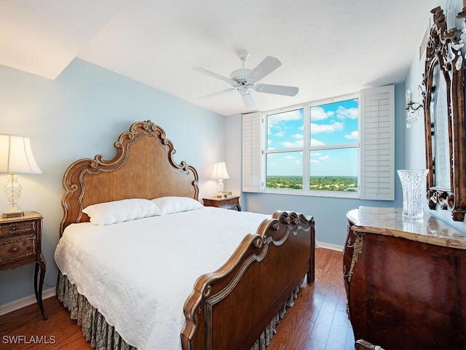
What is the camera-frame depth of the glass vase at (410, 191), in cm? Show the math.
Edge pixels: (413, 170), (414, 219)
True span parallel to the image plane ≈ 33.2 cm
Apparent span = √((414 - 413)² + (219 - 170)²) = 49 px
Focal length ≈ 210 px
Distance = focal length · true span / apparent span = 210 · 33.2 / 49 = 142.3 cm
